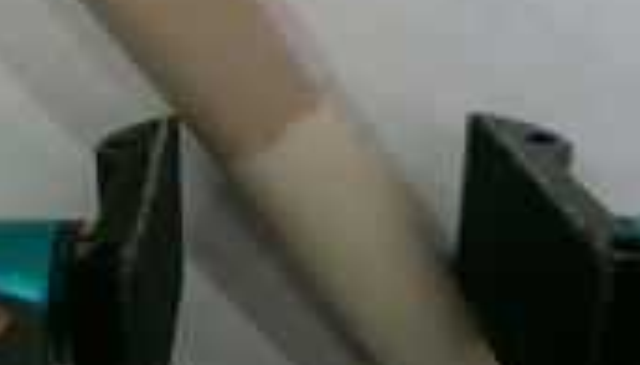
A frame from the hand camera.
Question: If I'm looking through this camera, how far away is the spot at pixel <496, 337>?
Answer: About 0.087 metres.

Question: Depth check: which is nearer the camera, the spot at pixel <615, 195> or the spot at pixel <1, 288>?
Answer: The spot at pixel <1, 288>.

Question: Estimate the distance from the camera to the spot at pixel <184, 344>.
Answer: About 0.110 metres.

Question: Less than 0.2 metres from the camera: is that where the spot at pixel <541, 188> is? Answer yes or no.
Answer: Yes.

